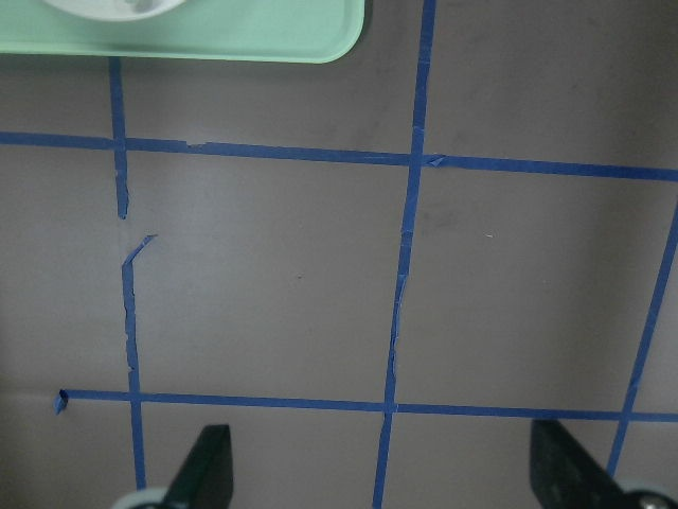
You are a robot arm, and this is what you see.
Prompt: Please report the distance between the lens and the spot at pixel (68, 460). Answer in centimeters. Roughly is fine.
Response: 49 centimeters

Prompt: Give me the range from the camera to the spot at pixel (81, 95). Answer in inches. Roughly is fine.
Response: 15 inches

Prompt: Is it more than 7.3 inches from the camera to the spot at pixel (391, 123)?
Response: yep

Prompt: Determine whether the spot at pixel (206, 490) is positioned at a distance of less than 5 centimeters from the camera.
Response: nope

